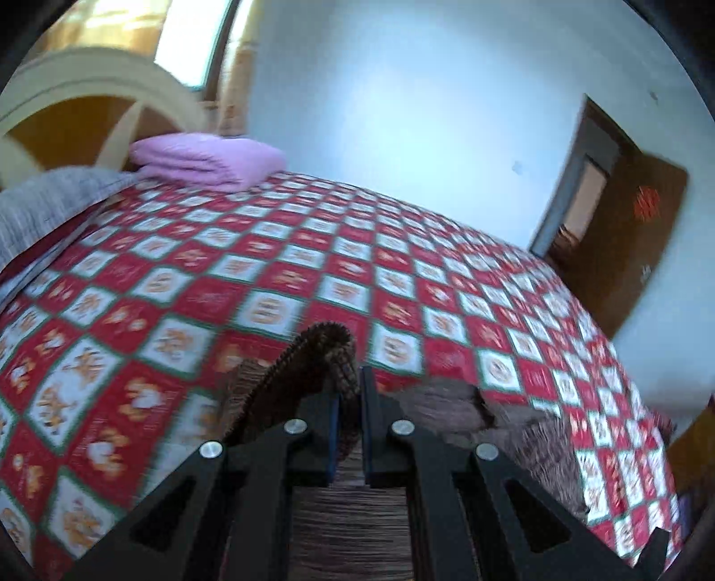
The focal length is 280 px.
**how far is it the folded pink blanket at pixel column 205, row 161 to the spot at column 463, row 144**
1.721 m

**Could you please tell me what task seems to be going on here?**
A gripper seems to be handling a dark garment, perhaps to fold or tidy it.

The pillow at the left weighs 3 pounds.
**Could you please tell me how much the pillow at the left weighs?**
The pillow at the left weighs 3 pounds.

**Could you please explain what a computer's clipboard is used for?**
A clipboard temporarily holds copied or cut data so that it can be pasted elsewhere.

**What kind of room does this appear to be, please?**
A bedroom

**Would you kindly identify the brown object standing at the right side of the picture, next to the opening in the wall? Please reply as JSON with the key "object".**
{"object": "door"}

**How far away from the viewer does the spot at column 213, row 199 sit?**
0.665 m

